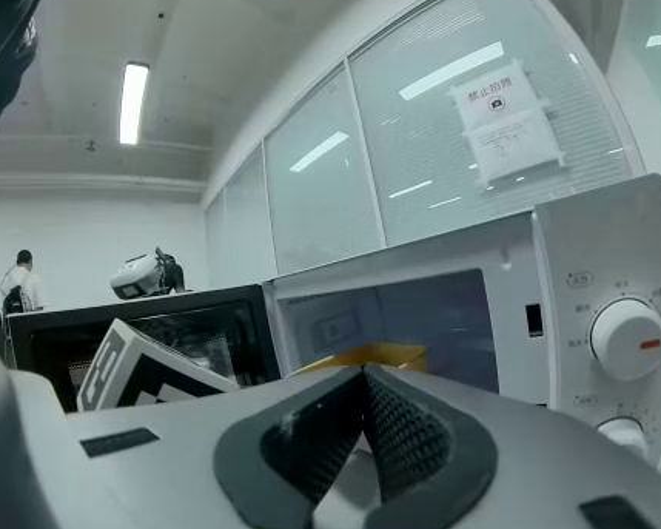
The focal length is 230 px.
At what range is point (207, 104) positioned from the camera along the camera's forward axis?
265.9 centimetres

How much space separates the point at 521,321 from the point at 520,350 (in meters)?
0.023

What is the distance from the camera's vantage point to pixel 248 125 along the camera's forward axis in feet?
7.373

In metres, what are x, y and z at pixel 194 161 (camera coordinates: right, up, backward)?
(-2.247, 1.632, -3.408)

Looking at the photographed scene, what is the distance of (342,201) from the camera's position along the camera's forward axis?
1354 mm

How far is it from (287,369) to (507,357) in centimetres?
29.5

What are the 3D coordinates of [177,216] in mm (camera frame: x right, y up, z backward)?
(-2445, 725, -3423)

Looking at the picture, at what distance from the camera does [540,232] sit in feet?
0.316

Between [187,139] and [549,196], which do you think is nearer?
[549,196]

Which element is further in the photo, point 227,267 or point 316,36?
point 227,267

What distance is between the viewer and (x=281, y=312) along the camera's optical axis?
1.138 feet

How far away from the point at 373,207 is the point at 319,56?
134.3 cm

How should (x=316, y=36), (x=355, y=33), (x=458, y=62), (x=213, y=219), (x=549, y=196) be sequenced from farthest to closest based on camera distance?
1. (x=213, y=219)
2. (x=316, y=36)
3. (x=355, y=33)
4. (x=458, y=62)
5. (x=549, y=196)

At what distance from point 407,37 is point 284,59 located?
1.380 meters

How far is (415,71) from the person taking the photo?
90.9cm

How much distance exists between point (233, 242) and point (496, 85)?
2.760m

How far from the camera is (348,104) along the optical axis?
49.14 inches

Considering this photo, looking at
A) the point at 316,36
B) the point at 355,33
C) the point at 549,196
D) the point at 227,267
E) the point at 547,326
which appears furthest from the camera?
the point at 227,267

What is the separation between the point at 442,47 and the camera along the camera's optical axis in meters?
0.779

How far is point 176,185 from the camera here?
10.539 feet

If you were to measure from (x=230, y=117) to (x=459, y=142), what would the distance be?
2.909m

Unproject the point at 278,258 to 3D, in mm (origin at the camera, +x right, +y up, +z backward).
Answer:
(-438, 49, -1953)

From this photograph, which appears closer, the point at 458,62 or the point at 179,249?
the point at 458,62
